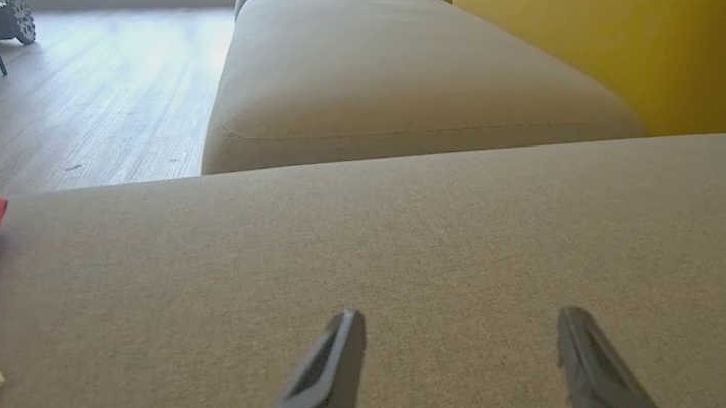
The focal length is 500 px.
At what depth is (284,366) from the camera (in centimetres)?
20.6

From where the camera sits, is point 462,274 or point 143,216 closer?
point 462,274

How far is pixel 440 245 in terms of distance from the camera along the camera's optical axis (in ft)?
0.892

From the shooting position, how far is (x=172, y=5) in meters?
3.354

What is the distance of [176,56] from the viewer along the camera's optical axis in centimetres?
230.7

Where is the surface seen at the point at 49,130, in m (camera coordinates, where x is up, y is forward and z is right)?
(0.202, 1.584, -0.877)

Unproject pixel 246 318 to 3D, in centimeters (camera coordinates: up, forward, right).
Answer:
(-5.2, 23.3, -5.2)

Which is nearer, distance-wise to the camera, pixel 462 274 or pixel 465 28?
pixel 462 274

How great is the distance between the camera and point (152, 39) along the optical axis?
2608 mm

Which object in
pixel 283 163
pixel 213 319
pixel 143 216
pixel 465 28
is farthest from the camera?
pixel 465 28

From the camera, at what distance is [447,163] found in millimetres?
368

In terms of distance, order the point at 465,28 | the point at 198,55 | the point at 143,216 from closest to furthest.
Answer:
1. the point at 143,216
2. the point at 465,28
3. the point at 198,55

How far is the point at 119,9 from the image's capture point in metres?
3.291

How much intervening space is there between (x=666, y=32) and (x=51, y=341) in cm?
72.5

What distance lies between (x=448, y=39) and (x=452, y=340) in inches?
31.18

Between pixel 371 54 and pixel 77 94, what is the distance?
57.42 inches

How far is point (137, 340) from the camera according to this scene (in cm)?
22.8

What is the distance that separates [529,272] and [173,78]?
1.992 metres

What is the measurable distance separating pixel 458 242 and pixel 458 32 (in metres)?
0.801

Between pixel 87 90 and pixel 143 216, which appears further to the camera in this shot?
pixel 87 90

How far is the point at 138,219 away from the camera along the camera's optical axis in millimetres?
326

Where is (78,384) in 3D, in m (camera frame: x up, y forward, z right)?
(-0.071, 0.209, -0.110)

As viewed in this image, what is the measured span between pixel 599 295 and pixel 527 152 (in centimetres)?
17.9
